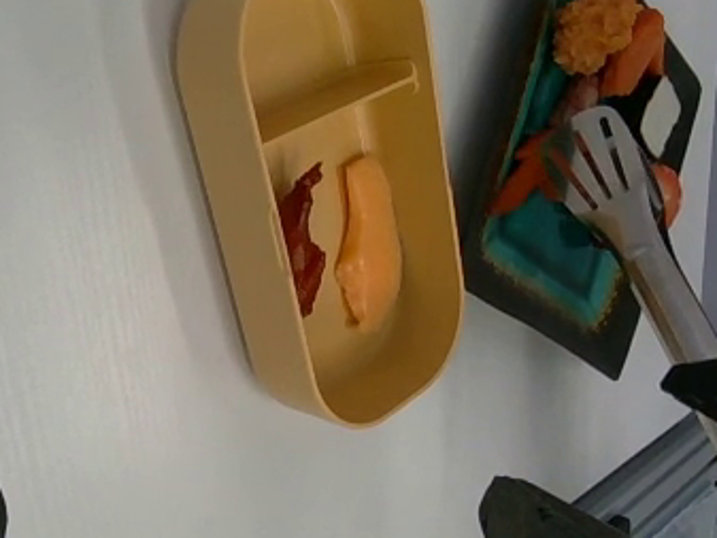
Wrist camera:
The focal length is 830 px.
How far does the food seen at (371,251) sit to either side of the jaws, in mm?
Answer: Right: 51 mm
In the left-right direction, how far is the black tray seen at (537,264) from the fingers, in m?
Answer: Right: 0.160 m
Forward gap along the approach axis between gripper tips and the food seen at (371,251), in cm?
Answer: Around 20.8 cm
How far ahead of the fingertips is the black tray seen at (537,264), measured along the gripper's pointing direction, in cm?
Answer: Around 28.2 cm
